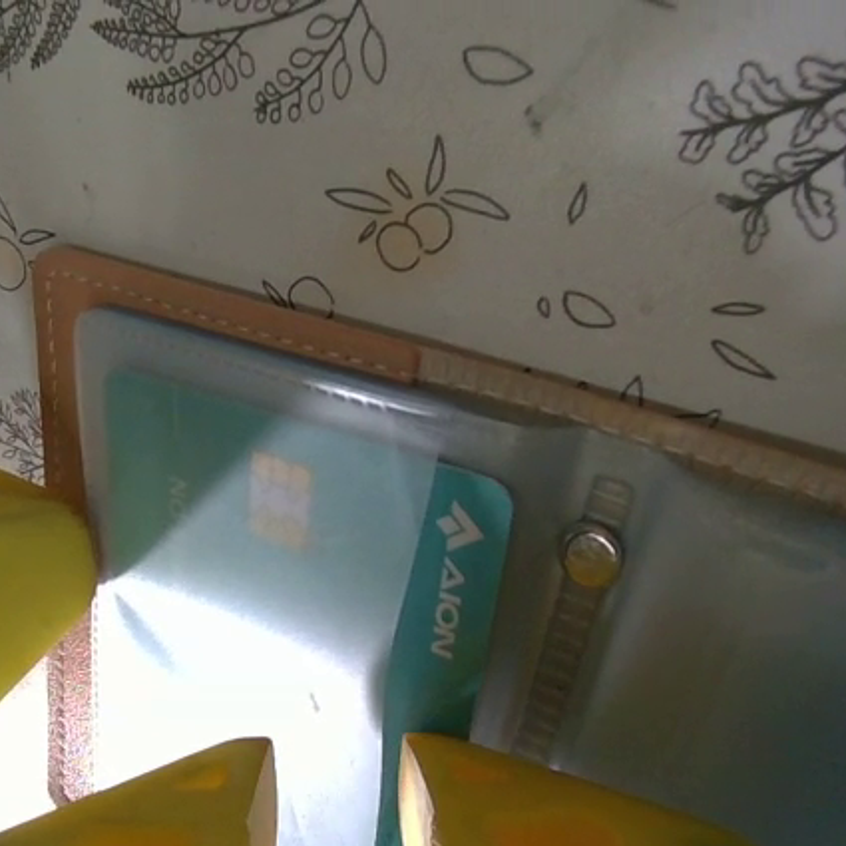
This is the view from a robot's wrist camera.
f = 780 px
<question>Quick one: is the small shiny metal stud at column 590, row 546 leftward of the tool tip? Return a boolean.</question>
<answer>False</answer>
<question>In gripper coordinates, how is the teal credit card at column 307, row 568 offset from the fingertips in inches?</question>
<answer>0.2 left / 0.8 up / 0.6 forward</answer>
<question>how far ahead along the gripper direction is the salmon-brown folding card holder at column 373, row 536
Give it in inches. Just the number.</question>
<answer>0.4</answer>
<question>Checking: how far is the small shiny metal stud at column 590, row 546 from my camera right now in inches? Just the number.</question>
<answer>3.1</answer>
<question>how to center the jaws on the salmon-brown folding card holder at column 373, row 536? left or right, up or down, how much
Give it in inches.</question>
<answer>0.1 right / 1.1 up</answer>
